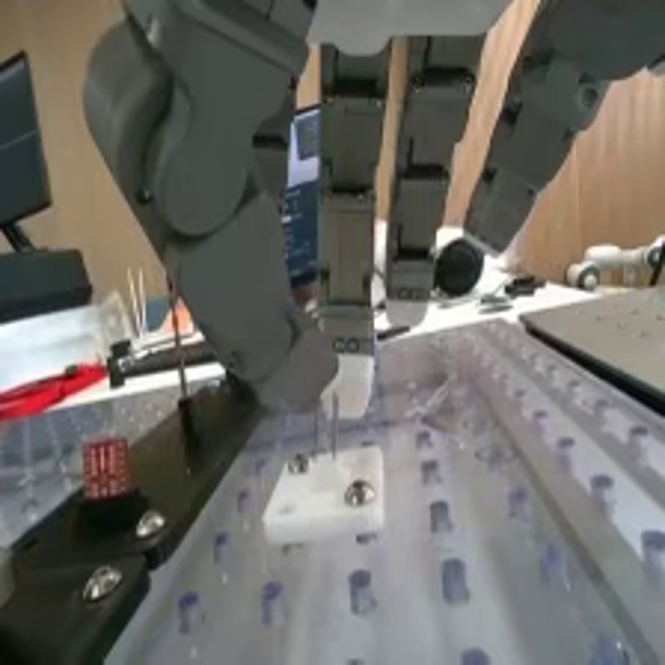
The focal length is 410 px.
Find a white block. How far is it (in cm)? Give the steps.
Pixel: (319, 512)
Opposite edges: (269, 506), (380, 486)
Size in the image = √((380 - 269)² + (506 - 486)²) = 113 px
Real size ≈ 3.7 cm
Depth = focal length × real size / size in the image = 410 × 3.7 / 113 = 13.4 cm
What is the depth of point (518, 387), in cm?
20.1
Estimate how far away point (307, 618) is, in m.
0.101
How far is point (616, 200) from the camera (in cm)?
235.0
